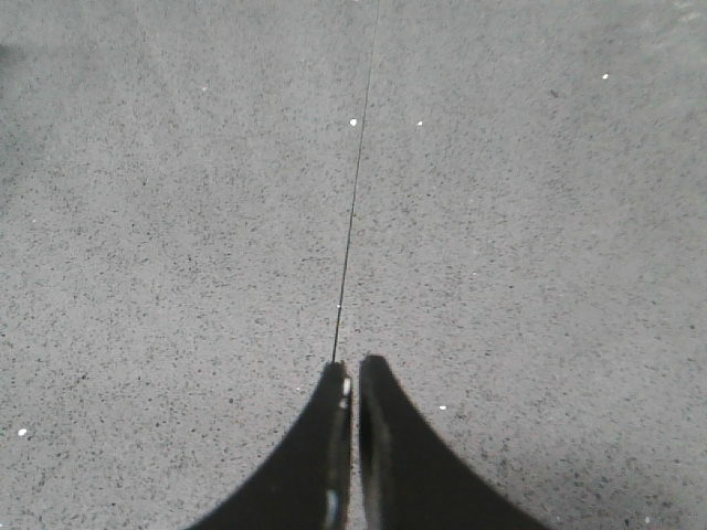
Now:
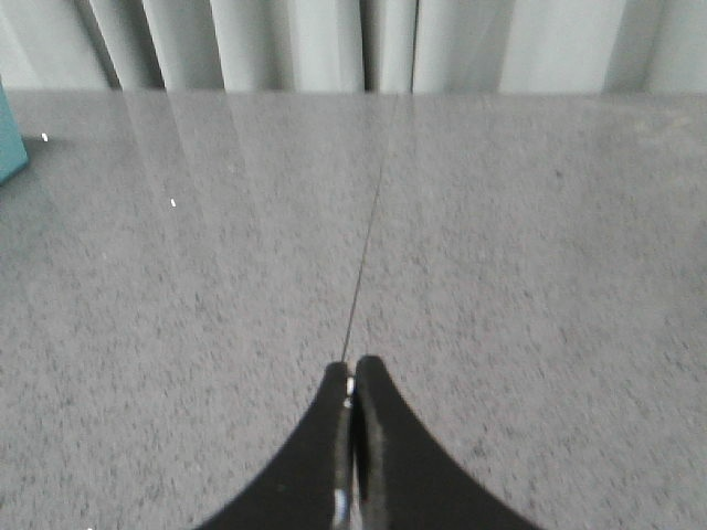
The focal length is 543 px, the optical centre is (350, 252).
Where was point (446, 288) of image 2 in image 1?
[434, 242]
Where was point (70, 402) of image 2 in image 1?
[84, 377]
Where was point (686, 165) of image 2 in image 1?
[685, 79]
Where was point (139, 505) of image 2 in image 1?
[167, 475]
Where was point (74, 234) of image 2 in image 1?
[51, 180]
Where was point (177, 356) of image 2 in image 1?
[179, 325]
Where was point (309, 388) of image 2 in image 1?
[308, 358]
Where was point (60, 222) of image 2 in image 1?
[32, 164]
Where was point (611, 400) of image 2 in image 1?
[581, 362]
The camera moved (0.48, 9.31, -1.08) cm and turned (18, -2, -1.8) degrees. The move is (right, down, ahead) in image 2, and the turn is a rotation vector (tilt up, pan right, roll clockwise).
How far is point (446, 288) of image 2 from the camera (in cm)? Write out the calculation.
In image 1: (434, 242)
Lens distortion: small
With the camera's turn undone = (434, 242) rotated by (-18, 2, 1.8) degrees = (456, 421)
Disparity in y = 421 - 288 = 133 px
Pixels from centre = 421 - 252 = 169 px
Depth = (focal length * move down - pixels from centre * move ahead) / disparity = (543 * 9.31 - 169 * (-1.08)) / 133 = (5055.33 - (-182.52)) / 133 = 5237.85 / 133 = 39.4 cm
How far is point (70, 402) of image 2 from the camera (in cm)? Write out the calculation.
In image 1: (84, 377)
Lens distortion: small
With the camera's turn undone = (84, 377) rotated by (-18, 2, 1.8) degrees = (67, 564)
Disparity in y = 564 - 402 = 162 px
Pixels from centre = 564 - 252 = 312 px
Depth = (focal length * move down - pixels from centre * move ahead) / disparity = (543 * 9.31 - 312 * (-1.08)) / 162 = (5055.33 - (-336.96)) / 162 = 5392.29 / 162 = 33.3 cm
